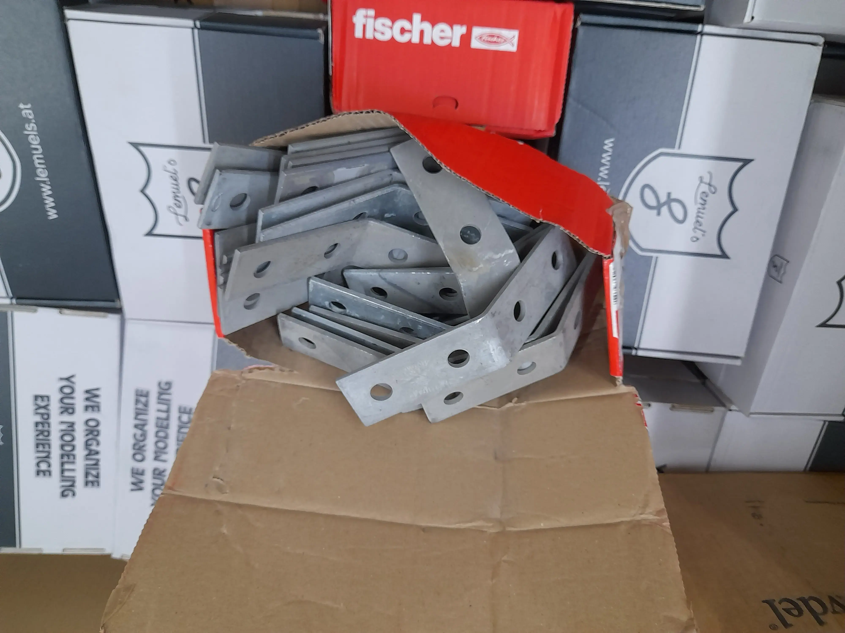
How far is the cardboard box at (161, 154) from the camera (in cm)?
61.6
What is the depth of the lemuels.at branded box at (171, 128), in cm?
61.6
